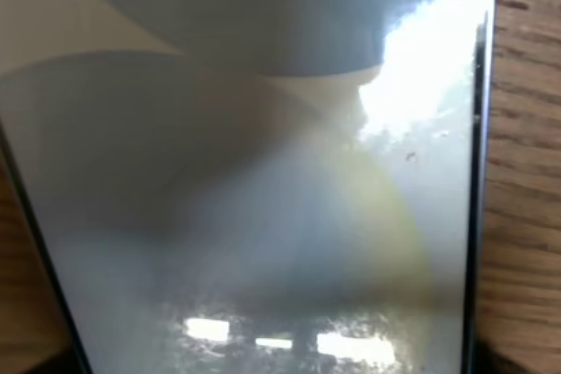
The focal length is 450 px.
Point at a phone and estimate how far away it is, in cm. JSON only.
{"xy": [235, 106], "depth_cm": 6.5}
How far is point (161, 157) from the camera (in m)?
0.069
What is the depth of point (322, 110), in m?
0.066
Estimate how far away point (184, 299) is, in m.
0.079
